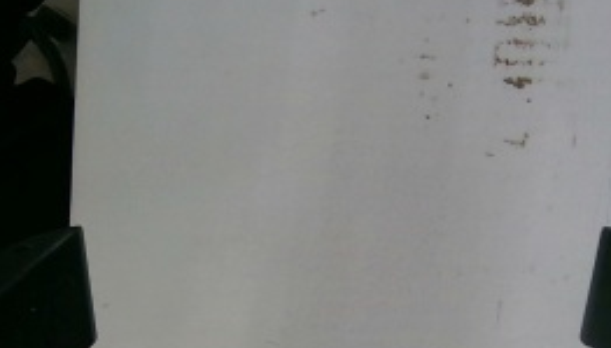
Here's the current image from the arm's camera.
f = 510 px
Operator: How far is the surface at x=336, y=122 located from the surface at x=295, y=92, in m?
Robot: 0.028
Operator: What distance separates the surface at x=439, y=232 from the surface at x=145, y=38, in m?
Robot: 0.189
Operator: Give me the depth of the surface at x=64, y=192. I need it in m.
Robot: 0.359
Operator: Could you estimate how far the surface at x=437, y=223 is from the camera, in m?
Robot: 0.284
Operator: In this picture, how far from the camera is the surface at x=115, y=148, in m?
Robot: 0.262
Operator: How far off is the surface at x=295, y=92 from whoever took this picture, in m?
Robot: 0.275
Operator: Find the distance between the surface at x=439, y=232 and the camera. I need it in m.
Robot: 0.284
